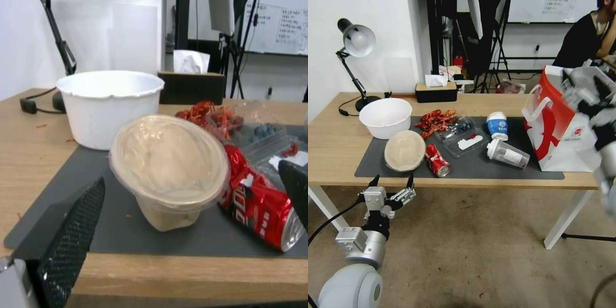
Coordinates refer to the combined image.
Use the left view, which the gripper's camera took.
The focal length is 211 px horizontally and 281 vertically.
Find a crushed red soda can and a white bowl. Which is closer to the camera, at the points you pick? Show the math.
Crushed red soda can: at (263, 207), depth ≈ 23.6 cm
White bowl: at (111, 103), depth ≈ 37.2 cm
Compare the depths: 23.6 < 37.2
Closer: crushed red soda can
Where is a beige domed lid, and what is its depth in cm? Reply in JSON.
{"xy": [168, 167], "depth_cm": 28.9}
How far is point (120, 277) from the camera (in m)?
0.21
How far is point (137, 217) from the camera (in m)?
0.28
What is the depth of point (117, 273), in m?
0.21
